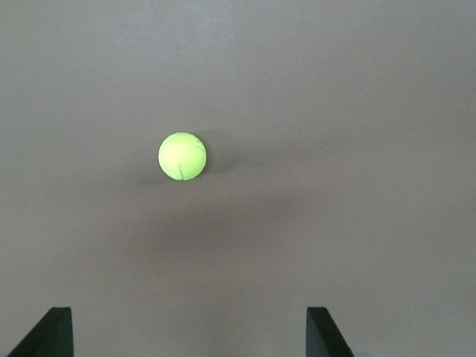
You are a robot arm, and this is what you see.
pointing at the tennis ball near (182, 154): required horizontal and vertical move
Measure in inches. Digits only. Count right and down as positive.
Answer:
(-1.4, -1.7)
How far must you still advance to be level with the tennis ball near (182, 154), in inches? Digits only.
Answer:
14.5
